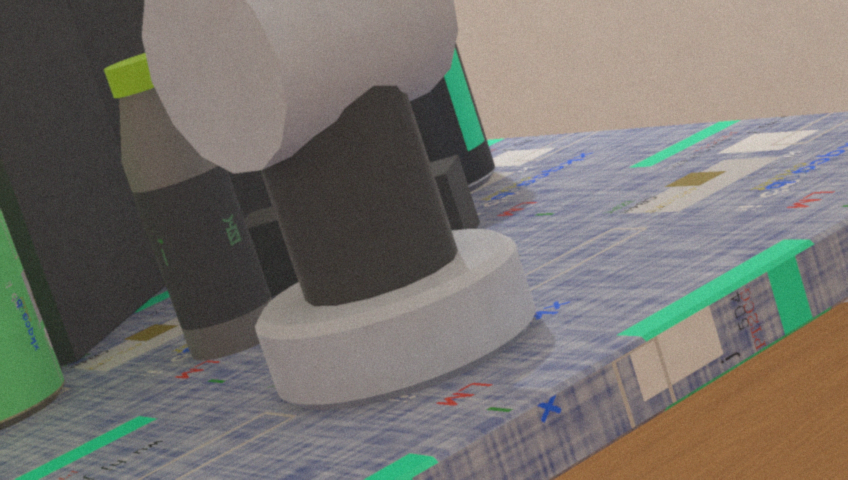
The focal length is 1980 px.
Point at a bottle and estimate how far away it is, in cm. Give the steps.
Location: (189, 222)
Edge pixels: (135, 57), (240, 351)
Apparent size = √((240 − 135)² + (351 − 57)²) = 312 px
Real size ≈ 13.8 cm
Depth = focal length × real size / apparent size = 1980 × 13.8 / 312 = 87.6 cm
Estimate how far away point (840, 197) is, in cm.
81.4
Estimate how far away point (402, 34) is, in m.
0.74
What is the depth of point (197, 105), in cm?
74.8
